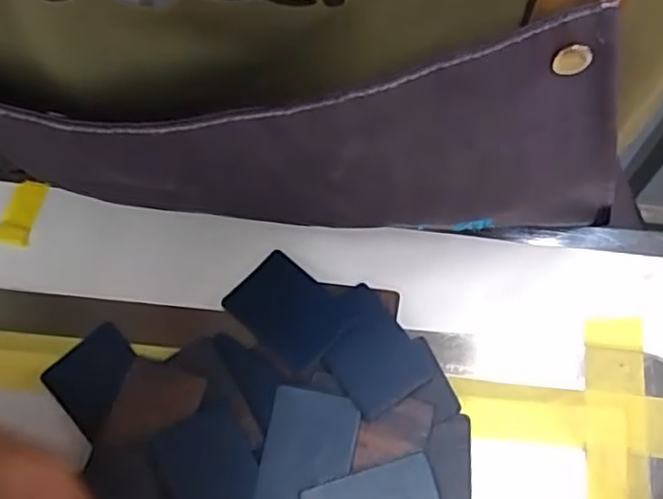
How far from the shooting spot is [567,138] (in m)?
0.225

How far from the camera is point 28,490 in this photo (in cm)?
19.0

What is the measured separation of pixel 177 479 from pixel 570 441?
15.6 centimetres

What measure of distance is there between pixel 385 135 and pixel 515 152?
4.9 centimetres

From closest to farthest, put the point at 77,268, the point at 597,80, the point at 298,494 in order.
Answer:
the point at 597,80, the point at 298,494, the point at 77,268

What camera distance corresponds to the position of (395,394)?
0.259 metres

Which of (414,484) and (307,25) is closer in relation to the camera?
(307,25)

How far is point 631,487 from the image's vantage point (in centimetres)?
24.4

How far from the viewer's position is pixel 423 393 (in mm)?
260

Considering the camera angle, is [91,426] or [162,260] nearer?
[91,426]

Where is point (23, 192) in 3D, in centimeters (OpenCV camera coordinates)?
(-14.0, -2.5, 31.3)

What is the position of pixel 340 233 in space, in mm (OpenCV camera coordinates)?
(4, -7, 306)

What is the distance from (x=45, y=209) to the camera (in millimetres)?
310

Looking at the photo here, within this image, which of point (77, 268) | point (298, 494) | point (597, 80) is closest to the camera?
point (597, 80)

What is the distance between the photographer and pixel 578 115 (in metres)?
0.219

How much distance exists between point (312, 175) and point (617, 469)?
164mm

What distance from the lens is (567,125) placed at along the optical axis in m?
0.221

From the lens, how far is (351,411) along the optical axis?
0.848 feet

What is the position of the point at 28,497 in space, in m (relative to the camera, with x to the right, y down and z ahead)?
(-0.085, 0.070, 0.188)

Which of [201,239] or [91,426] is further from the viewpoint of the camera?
[201,239]

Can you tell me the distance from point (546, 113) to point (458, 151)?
1.25 inches

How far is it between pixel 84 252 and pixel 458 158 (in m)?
0.179

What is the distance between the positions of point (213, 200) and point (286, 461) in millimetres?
104
